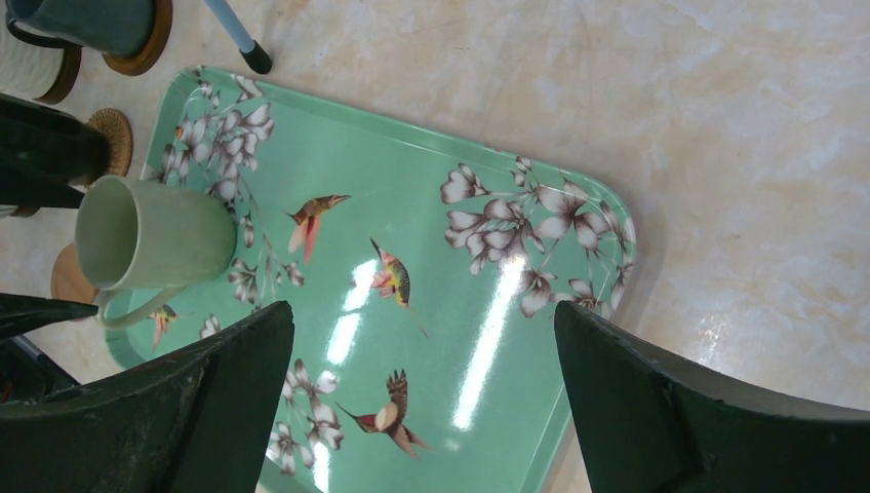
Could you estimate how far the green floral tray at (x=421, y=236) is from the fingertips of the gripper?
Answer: 0.174 metres.
